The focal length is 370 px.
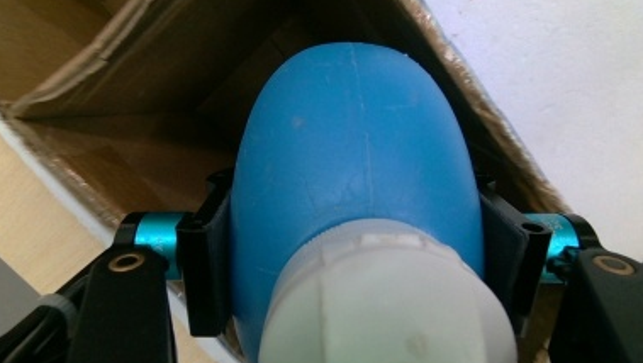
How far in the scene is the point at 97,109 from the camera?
0.396ft

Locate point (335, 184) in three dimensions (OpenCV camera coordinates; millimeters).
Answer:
(3, 1, 79)

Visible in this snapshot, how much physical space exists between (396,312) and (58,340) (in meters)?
0.06

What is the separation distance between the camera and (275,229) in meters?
0.08

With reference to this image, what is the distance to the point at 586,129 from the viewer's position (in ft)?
0.85

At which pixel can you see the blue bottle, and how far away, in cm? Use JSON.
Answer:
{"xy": [353, 177], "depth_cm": 7.9}

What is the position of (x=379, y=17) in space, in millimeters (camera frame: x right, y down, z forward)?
(14, -41, 93)

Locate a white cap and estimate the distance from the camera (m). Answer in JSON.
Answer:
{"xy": [387, 319], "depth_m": 0.053}

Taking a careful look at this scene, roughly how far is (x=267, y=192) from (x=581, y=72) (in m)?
0.26

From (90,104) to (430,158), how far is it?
4.03 inches

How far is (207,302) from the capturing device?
3.22 inches

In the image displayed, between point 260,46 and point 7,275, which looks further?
point 7,275

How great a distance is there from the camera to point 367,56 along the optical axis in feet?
0.30

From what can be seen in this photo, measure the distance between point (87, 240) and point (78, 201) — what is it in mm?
228

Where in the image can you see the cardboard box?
[107,75]

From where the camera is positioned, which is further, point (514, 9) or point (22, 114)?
point (514, 9)

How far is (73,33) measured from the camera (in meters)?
0.17

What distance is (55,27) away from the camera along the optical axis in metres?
0.15

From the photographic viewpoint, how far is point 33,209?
0.28 metres

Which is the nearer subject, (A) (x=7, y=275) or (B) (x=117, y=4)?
(B) (x=117, y=4)
